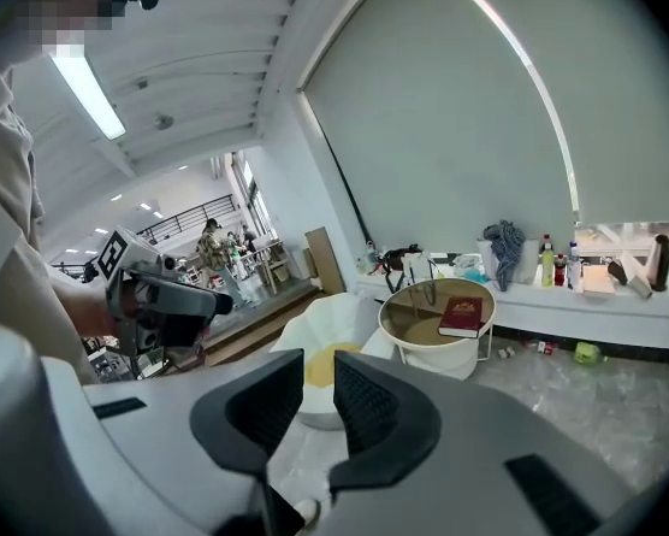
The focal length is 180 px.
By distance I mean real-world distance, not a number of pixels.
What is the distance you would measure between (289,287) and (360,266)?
1.541 meters

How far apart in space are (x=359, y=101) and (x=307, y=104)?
0.850 m

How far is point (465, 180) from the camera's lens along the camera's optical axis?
1.004 metres

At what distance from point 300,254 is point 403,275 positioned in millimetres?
1936

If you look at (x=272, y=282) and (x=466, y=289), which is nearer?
(x=466, y=289)

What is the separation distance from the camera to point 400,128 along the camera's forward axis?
1175 millimetres

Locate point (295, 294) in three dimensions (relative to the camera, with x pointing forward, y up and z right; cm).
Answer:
(270.2, -40.5, -59.2)

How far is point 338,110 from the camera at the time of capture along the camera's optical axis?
1.495 metres

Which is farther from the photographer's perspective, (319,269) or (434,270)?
(319,269)

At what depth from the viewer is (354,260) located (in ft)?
6.578

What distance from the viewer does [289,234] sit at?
3222 millimetres

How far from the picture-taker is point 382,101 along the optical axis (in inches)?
45.13

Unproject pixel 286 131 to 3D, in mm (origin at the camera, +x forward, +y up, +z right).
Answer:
(1914, 1721, -574)

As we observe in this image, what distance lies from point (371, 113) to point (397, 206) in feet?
2.820

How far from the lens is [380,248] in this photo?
1975 millimetres

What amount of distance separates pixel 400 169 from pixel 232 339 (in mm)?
2655

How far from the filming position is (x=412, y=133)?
1123 millimetres

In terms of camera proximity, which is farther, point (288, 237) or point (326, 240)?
point (288, 237)

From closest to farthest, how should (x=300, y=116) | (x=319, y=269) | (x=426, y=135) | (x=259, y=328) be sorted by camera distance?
(x=426, y=135) < (x=300, y=116) < (x=259, y=328) < (x=319, y=269)

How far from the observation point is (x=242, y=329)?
2.145 metres

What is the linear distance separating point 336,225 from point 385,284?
0.832 meters

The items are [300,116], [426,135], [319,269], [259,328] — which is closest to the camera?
[426,135]

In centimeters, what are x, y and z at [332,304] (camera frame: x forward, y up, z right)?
(147.2, -29.5, -1.4)
